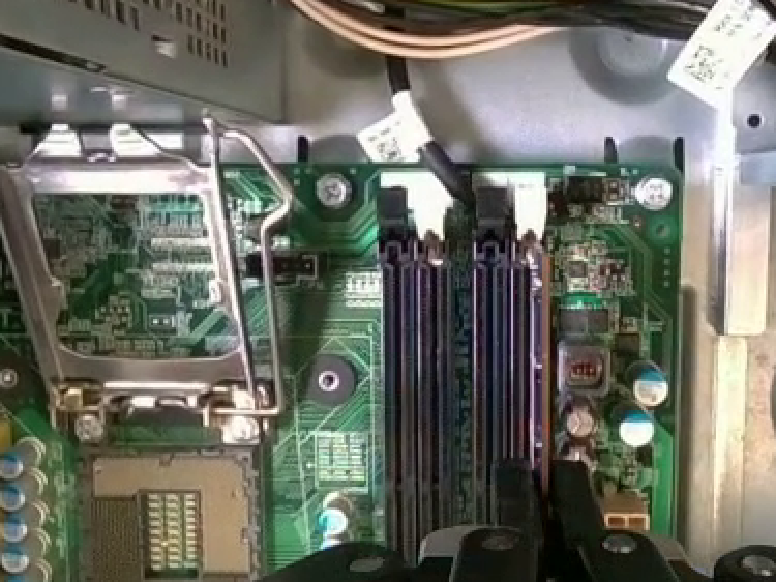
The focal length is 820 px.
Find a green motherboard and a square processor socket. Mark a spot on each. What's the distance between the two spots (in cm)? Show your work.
Green motherboard: pixel (13, 541), depth: about 18.5 cm
Square processor socket: pixel (168, 516), depth: about 19.1 cm
Difference across the image: about 3.3 cm
Depth difference = 19.1 - 18.5 = 0.6 cm
Total distance = sqrt(difference across the image^2 + depth difference^2) = sqrt(3.3^2 + 0.6^2) = 3.4 cm
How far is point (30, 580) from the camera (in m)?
0.190
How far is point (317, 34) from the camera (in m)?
0.190
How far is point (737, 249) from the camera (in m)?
0.191
